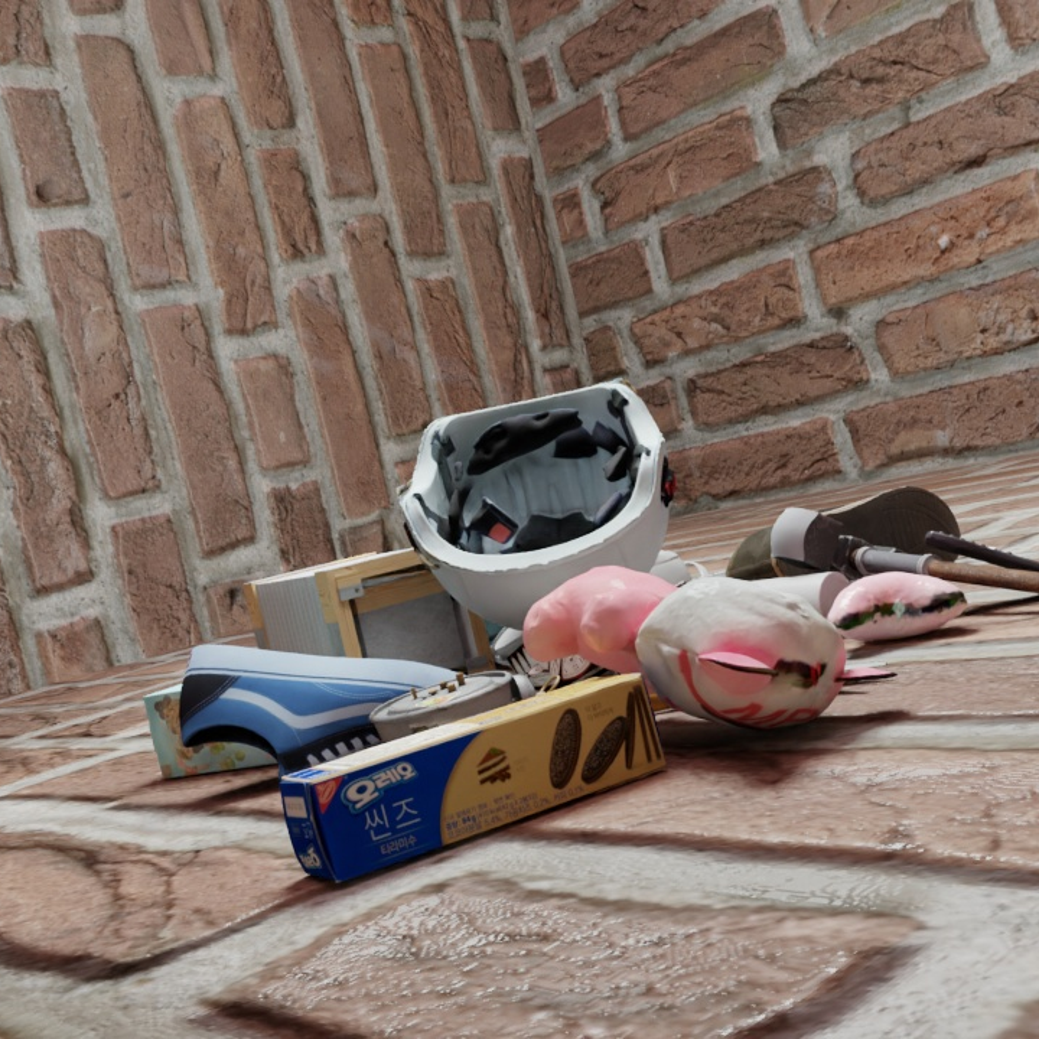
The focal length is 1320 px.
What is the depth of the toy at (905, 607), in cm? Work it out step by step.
Edge pixels: (827, 613), (965, 597)
True size parallel to the image plane ≈ 10.5 cm
Apparent size = sqrt((965 - 827)^2 + (613 - 597)^2) = 139 px
Distance = focal length * true size / apparent size = 1320 * 10.5 / 139 = 99.7 cm
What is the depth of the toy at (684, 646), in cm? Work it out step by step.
Edge pixels: (550, 591), (892, 676)
True size parallel to the image plane ≈ 21.5 cm
Apparent size = sqrt((892 - 550)^2 + (676 - 591)^2) = 352 px
Distance = focal length * true size / apparent size = 1320 * 21.5 / 352 = 80.6 cm
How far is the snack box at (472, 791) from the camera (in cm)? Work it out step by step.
Edge pixels: (287, 833), (655, 716)
True size parallel to the image plane ≈ 21.1 cm
Apparent size = sqrt((655 - 287)^2 + (833 - 716)^2) = 386 px
Distance = focal length * true size / apparent size = 1320 * 21.1 / 386 = 72.2 cm
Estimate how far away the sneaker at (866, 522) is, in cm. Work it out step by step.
Edge pixels: (727, 565), (959, 525)
True size parallel to the image plane ≈ 23.5 cm
Apparent size = sqrt((959 - 727)^2 + (565 - 525)^2) = 235 px
Distance = focal length * true size / apparent size = 1320 * 23.5 / 235 = 132.0 cm
